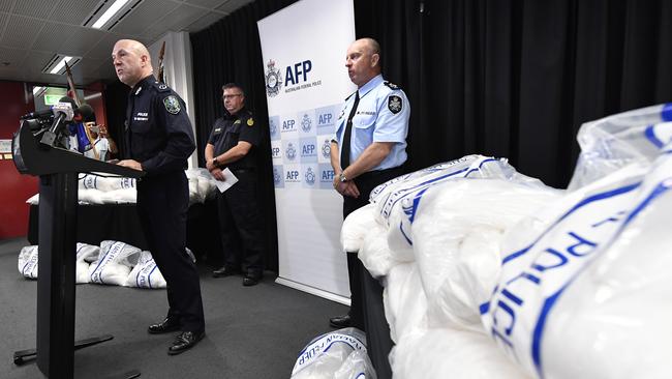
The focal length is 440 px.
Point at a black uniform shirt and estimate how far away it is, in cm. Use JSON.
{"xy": [157, 127], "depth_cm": 247.5}
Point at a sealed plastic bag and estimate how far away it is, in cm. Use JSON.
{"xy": [114, 263], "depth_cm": 407.5}
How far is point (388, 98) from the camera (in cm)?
262.7
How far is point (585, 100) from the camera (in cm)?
231.1
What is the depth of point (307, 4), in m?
3.270
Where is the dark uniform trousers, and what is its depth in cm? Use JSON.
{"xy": [352, 258], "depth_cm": 286.9}
